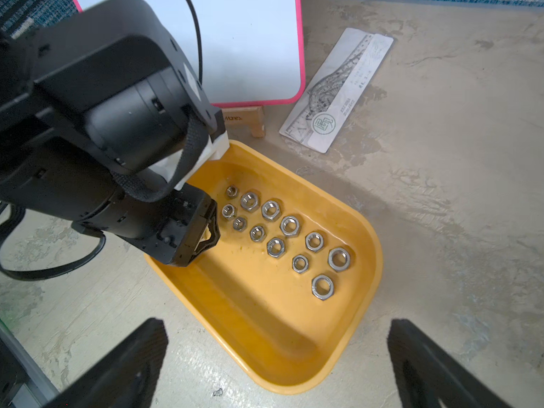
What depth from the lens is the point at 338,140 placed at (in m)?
0.335

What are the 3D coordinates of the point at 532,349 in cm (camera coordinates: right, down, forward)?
(23.5, 12.3, 21.3)

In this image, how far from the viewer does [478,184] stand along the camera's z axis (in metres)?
0.270

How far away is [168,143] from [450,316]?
0.953 feet

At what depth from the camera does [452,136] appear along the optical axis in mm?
297

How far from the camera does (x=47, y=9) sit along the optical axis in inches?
20.14

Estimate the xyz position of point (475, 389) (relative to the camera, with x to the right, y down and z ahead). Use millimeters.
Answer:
(53, 45, 63)

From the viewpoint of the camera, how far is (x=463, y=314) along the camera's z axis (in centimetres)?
23.4

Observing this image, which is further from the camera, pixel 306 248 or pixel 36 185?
pixel 306 248

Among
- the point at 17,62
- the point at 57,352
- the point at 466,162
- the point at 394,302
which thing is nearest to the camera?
the point at 17,62

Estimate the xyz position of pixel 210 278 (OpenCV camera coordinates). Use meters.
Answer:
(-0.078, 0.088, 0.308)

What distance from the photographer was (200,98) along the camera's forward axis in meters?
0.142

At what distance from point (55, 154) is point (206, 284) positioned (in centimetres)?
21.8

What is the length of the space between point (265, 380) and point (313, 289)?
100 millimetres

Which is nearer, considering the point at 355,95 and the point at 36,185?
the point at 36,185

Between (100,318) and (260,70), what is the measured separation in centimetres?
37.0

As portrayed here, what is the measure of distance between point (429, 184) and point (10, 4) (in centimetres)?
79.8

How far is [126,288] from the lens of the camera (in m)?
0.337

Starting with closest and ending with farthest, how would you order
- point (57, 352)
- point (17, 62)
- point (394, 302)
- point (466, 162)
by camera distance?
point (17, 62)
point (394, 302)
point (466, 162)
point (57, 352)

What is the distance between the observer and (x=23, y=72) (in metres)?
0.103

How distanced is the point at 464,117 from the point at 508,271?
0.179 m

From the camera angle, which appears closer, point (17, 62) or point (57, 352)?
point (17, 62)

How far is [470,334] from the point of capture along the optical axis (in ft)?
0.747
